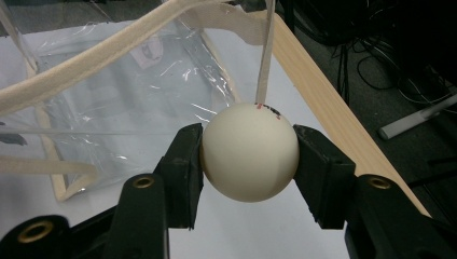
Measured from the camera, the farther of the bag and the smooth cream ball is the bag.
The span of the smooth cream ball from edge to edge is 3.5 centimetres.
